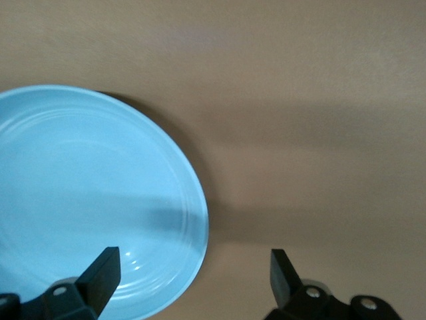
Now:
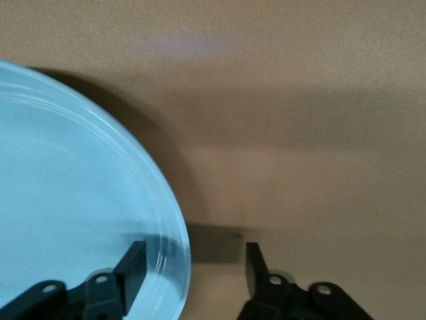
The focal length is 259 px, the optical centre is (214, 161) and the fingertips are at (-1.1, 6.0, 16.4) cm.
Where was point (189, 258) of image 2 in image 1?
[207, 228]
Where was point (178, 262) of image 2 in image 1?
[198, 232]
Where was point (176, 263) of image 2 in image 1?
[197, 232]
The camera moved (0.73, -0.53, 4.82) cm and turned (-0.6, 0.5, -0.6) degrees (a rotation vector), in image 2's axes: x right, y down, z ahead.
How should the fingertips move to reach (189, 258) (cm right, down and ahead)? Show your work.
Same point in image 1: (207, 228)
Lens distortion: small
With the camera's turn undone = (207, 228) rotated by (0.6, -0.5, 0.6) degrees = (204, 225)
Parallax in y = 225 - 258 = -33 px
Pixels from centre = 225 - 161 = 64 px
Depth = (focal length · move down - pixels from centre · move ahead) / parallax = (259 · (-0.53) - 64 · 4.82) / (-33) = (-137.27 - 308.48) / (-33) = -445.75 / (-33) = 13.5 cm
Right of the camera = (x - centre x) · depth / focal length = (189 - 214) · 13.5 / 259 = -1.3 cm
Down from the camera = (y - centre y) · depth / focal length = (258 - 161) · 13.5 / 259 = 5.1 cm
From the fingertips = (right, down, depth) - fingertips = (-1.3, 5.1, 13.5) - (-1.1, 6.0, 16.4) = (-0.2, -0.9, -2.9) cm
If I closed now, would that point be between the fingertips? maybe
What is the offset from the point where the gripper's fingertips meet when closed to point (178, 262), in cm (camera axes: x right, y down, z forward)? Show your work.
Same point in image 1: (198, 232)
Lens distortion: small
With the camera's turn undone = (198, 232) rotated by (0.6, -0.5, 0.6) degrees = (195, 229)
Parallax in y = 229 - 262 = -33 px
Pixels from centre = 229 - 161 = 68 px
Depth = (focal length · move down - pixels from centre · move ahead) / parallax = (259 · (-0.53) - 68 · 4.82) / (-33) = (-137.27 - 327.76) / (-33) = -465.03 / (-33) = 14.1 cm
Right of the camera = (x - centre x) · depth / focal length = (178 - 214) · 14.1 / 259 = -2.0 cm
Down from the camera = (y - centre y) · depth / focal length = (262 - 161) · 14.1 / 259 = 5.5 cm
From the fingertips = (right, down, depth) - fingertips = (-2.0, 5.5, 14.1) - (-1.1, 6.0, 16.4) = (-0.9, -0.5, -2.3) cm
If I closed now, would that point be between the fingertips? yes
